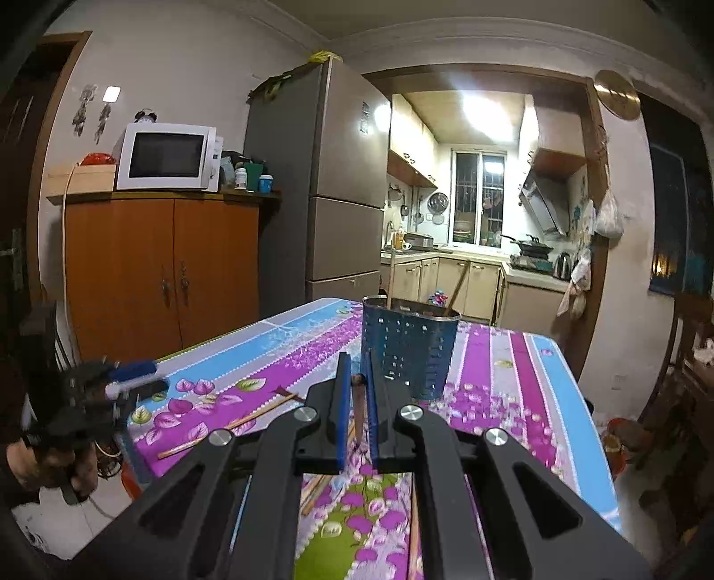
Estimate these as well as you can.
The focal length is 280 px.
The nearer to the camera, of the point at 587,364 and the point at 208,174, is the point at 208,174.
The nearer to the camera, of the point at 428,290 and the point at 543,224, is the point at 543,224.
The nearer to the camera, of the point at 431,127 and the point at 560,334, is the point at 560,334.
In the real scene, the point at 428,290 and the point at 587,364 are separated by 1.93 metres, point to point.
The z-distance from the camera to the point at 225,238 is 0.98 metres.
